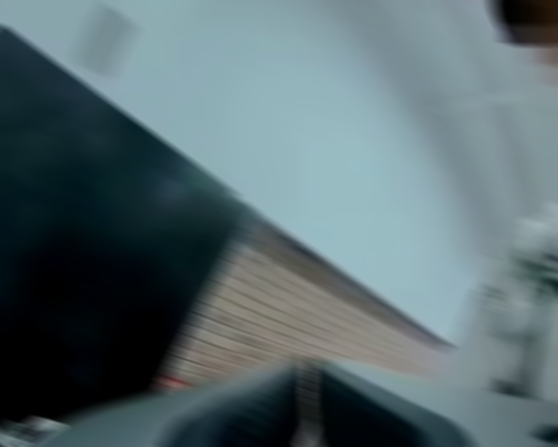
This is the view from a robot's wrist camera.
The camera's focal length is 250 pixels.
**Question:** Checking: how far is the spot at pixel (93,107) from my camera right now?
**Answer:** Somewhere near 0.22 m.

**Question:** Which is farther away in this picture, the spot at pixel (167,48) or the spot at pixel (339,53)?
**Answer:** The more distant is the spot at pixel (339,53).

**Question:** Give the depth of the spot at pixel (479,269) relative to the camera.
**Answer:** I'd estimate 2.86 m.

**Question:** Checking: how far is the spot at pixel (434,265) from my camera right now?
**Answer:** Estimated at 2.15 m.

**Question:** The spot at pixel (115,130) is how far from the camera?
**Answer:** Roughly 0.23 m.

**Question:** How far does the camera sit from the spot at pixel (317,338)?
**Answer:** Somewhere near 1.58 m.

